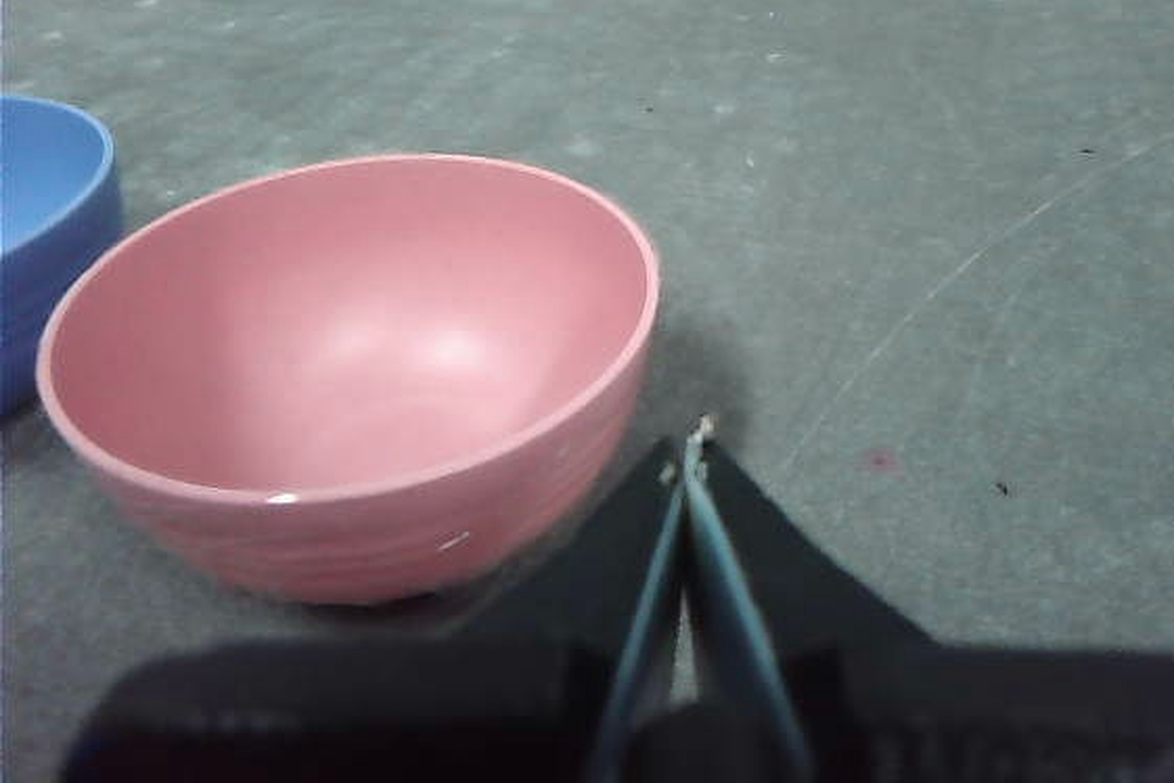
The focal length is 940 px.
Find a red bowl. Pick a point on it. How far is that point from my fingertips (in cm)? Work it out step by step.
Where the fingertips would meet: at (685, 459), depth ≈ 13.4 cm
Red bowl: at (354, 361), depth ≈ 30.5 cm
Ahead = object depth - fingertip depth = 30.5 - 13.4 = 17.1 cm
Right of the fingertips ≈ -10.7 cm
Down from the fingertips ≈ 0.1 cm
Distance = √(ahead² + right² + down²) = √(17.1² + (-10.7)² + 0.1²) = 20.2 cm
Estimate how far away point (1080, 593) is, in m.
0.258
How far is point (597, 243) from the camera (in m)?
0.283
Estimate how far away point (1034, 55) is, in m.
0.586
